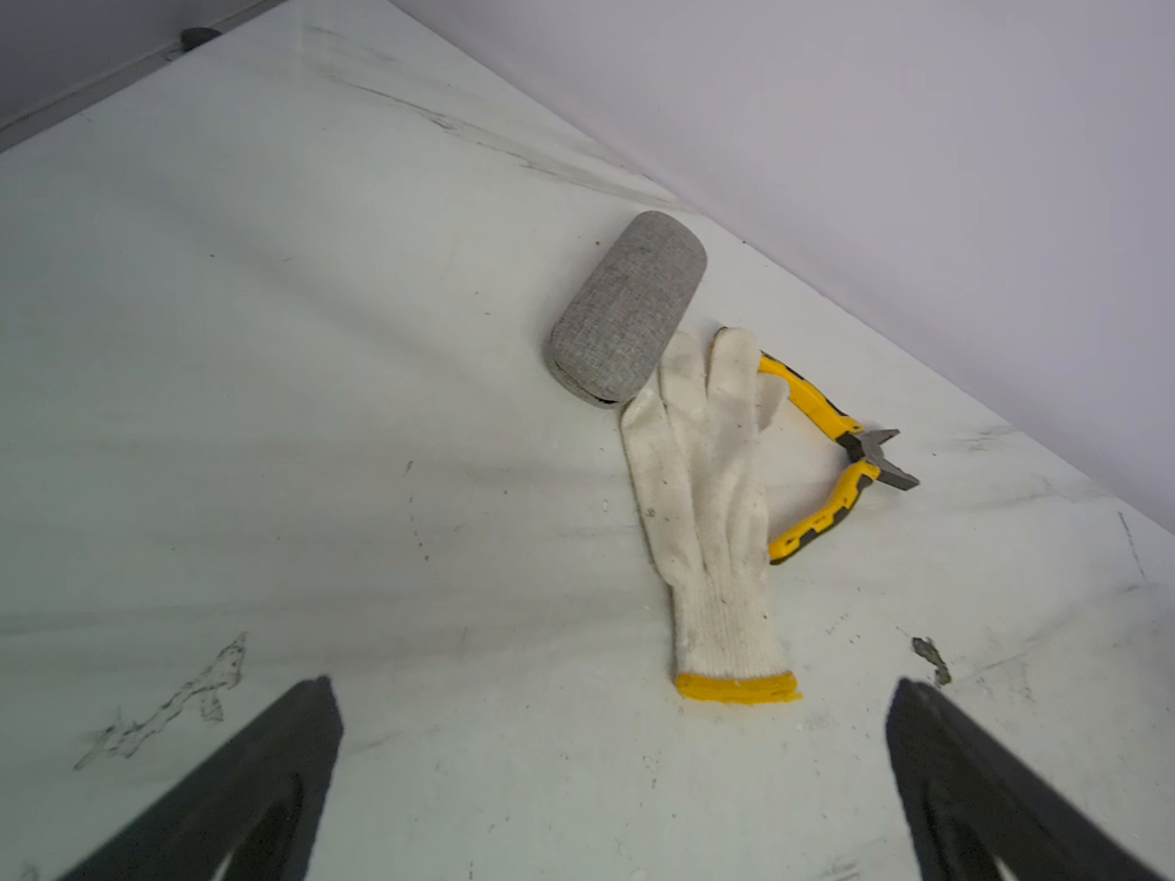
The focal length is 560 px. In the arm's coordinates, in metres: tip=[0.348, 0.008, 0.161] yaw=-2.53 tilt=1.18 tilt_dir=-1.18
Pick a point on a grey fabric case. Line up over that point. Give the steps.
Grey fabric case: at (613, 329)
Spot straight below the gripper: (424, 800)
Error right in the picture ≈ 0.052 m
Error up in the picture ≈ 0.197 m
Picture right, in the arm's axes = (cos(yaw), sin(yaw)) = (cos(-2.53), sin(-2.53)) = (-0.819, -0.574)
Picture up, in the arm's axes = (-sin(yaw), cos(yaw)) = (0.574, -0.819)
Move = error right × picture right + error up × picture up = 0.052 × (-0.819, -0.574) + 0.197 × (0.574, -0.819) = (0.070, -0.191) m
Goal = tip + move = (0.348, 0.008) + (0.070, -0.191) = (0.418, -0.183) m
Length of the move = √(0.070² + (-0.191)²) = 0.203 m
Lined up before the move (within 0.02 m)? 0.203 ≥ 0.02, so no
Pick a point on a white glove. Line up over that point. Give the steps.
White glove: at (691, 427)
Spot straight below the gripper: (424, 800)
Error right in the picture ≈ 0.117 m
Error up in the picture ≈ 0.172 m
Picture right, in the arm's axes = (cos(yaw), sin(yaw)) = (cos(-2.53), sin(-2.53)) = (-0.819, -0.574)
Picture up, in the arm's axes = (-sin(yaw), cos(yaw)) = (0.574, -0.819)
Move = error right × picture right + error up × picture up = 0.117 × (-0.819, -0.574) + 0.172 × (0.574, -0.819) = (0.003, -0.208) m
Goal = tip + move = (0.348, 0.008) + (0.003, -0.208) = (0.351, -0.200) m
Length of the move = √(0.003² + (-0.208)²) = 0.208 m
Lined up before the move (within 0.02 m)? 0.208 ≥ 0.02, so no
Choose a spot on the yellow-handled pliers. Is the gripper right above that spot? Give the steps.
Yellow-handled pliers: at (869, 468)
Spot straight below the gripper: (424, 800)
Error right in the picture ≈ 0.253 m
Error up in the picture ≈ 0.177 m
Picture right, in the arm's axes = (cos(yaw), sin(yaw)) = (cos(-2.53), sin(-2.53)) = (-0.819, -0.574)
Picture up, in the arm's axes = (-sin(yaw), cos(yaw)) = (0.574, -0.819)
Move = error right × picture right + error up × picture up = 0.253 × (-0.819, -0.574) + 0.177 × (0.574, -0.819) = (-0.106, -0.290) m
Goal = tip + move = (0.348, 0.008) + (-0.106, -0.290) = (0.242, -0.282) m
Length of the move = √((-0.106)² + (-0.290)²) = 0.309 m
Lined up (within 0.02 m)? 0.309 ≥ 0.02, so no
